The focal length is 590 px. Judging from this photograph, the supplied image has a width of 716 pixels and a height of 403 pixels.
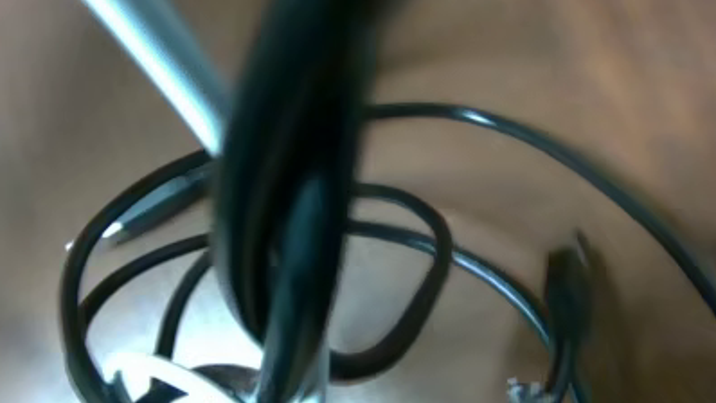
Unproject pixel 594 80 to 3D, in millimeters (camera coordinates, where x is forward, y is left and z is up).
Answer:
(178, -72, 37)

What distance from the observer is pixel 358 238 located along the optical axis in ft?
0.600

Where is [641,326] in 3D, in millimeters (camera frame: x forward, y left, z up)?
(160, -80, -35)

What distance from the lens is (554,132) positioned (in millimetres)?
177

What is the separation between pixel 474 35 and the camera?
190 mm

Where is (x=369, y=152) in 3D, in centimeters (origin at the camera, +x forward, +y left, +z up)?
(18.8, -0.4, 1.5)

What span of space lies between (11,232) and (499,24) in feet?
0.604

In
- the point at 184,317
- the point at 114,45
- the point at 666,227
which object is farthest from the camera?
the point at 114,45

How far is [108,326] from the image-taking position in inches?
7.68

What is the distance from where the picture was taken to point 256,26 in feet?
0.679

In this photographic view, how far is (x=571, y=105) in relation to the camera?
0.178 meters

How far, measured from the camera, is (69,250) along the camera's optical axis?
0.662 feet

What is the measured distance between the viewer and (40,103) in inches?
8.68

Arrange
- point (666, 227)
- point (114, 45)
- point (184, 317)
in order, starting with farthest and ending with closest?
point (114, 45) → point (184, 317) → point (666, 227)

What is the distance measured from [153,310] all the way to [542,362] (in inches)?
4.90

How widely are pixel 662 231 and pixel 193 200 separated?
147 millimetres

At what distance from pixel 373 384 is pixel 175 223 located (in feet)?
0.280

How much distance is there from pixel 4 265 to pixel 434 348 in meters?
0.155

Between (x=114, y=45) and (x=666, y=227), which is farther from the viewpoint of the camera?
(x=114, y=45)

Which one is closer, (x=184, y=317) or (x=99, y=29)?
(x=184, y=317)

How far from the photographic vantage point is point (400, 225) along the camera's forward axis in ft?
0.593

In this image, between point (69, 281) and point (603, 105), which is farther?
point (69, 281)

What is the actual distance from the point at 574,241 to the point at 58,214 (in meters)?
0.174
